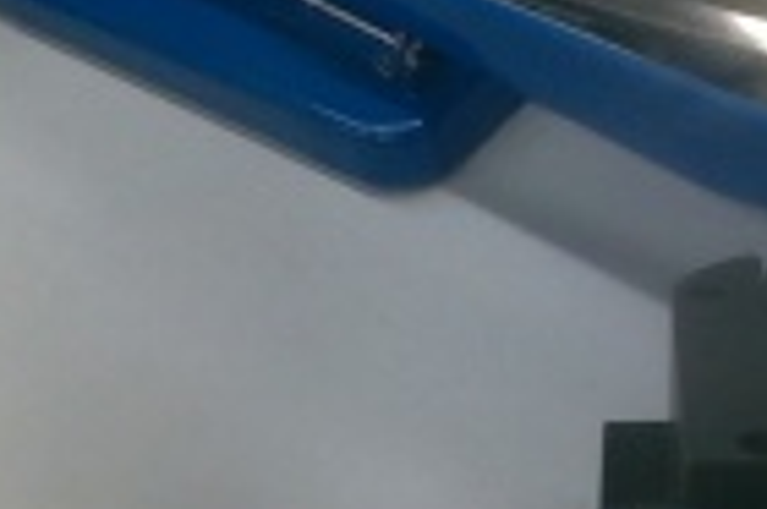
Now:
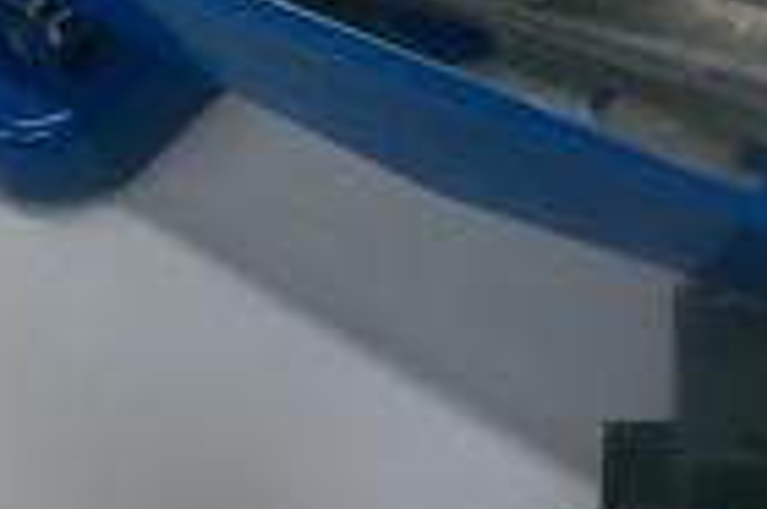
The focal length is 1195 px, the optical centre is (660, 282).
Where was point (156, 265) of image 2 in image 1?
[477, 235]
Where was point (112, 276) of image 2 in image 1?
[445, 242]
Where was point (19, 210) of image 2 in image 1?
[366, 193]
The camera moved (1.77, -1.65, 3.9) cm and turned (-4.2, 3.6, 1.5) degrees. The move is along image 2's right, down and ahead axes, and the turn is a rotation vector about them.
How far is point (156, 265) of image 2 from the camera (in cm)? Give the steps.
Same point in image 1: (477, 235)
Lens distortion: small
With the camera's turn undone = (477, 235) rotated by (4.2, -3.6, -1.5) degrees = (396, 152)
Parallax in x = 396 − 156 = 240 px
Pixels from centre = 396 − 660 = -264 px
Depth = (focal length × move right − pixels from centre × move ahead) ÷ parallax = (1195 × 1.77 − (-264) × 3.9) ÷ 240 = (2115.15 − (-1029.6)) ÷ 240 = 3144.75 ÷ 240 = 13.1 cm
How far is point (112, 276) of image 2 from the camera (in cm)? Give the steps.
Same point in image 1: (445, 242)
Lens distortion: small
With the camera's turn undone = (445, 242) rotated by (4.2, -3.6, -1.5) degrees = (363, 160)
Parallax in x = 363 − 112 = 251 px
Pixels from centre = 363 − 660 = -297 px
Depth = (focal length × move right − pixels from centre × move ahead) ÷ parallax = (1195 × 1.77 − (-297) × 3.9) ÷ 251 = (2115.15 − (-1158.3)) ÷ 251 = 3273.45 ÷ 251 = 13.0 cm
